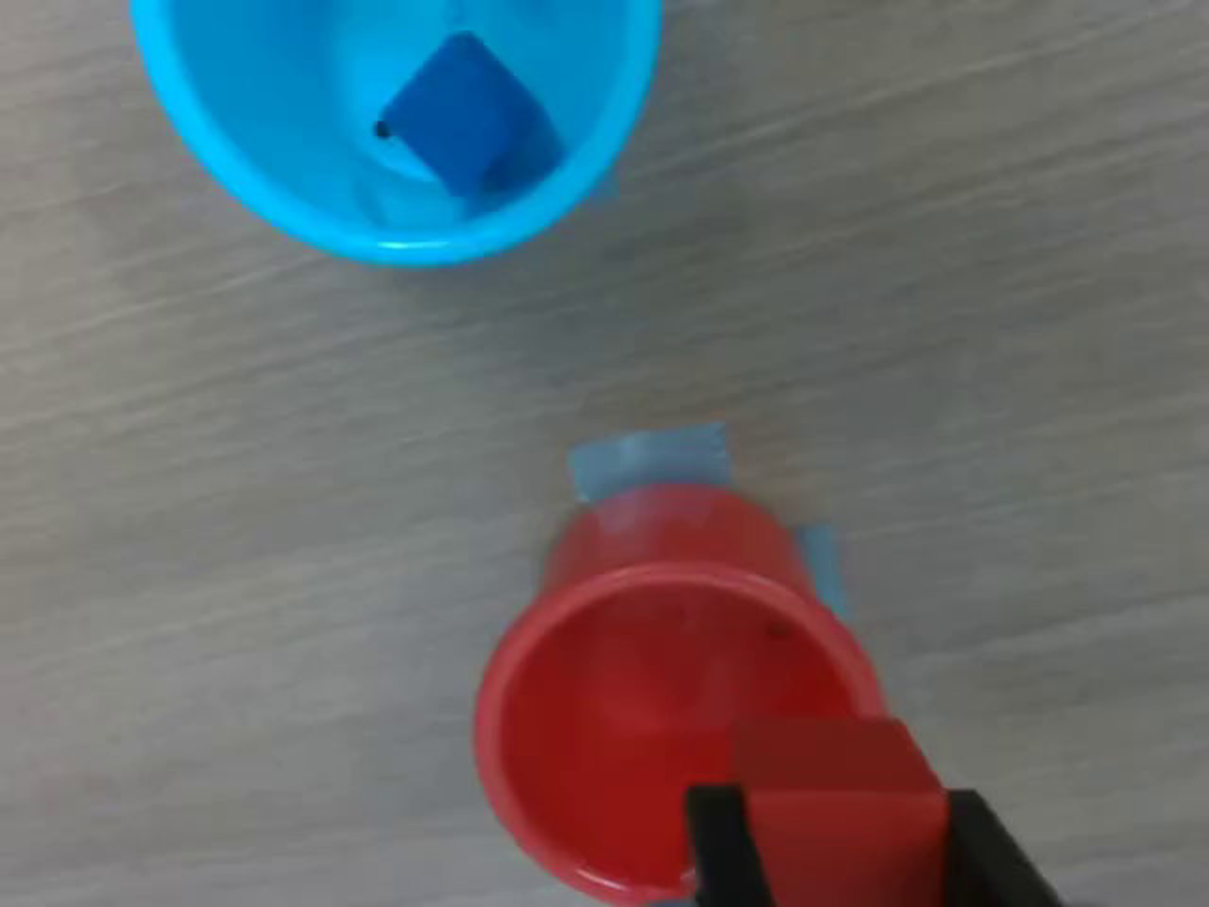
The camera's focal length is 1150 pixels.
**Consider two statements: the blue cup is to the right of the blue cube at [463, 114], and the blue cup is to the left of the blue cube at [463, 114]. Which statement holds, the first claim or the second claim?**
The second claim

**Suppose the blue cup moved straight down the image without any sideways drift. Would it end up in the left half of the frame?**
Yes

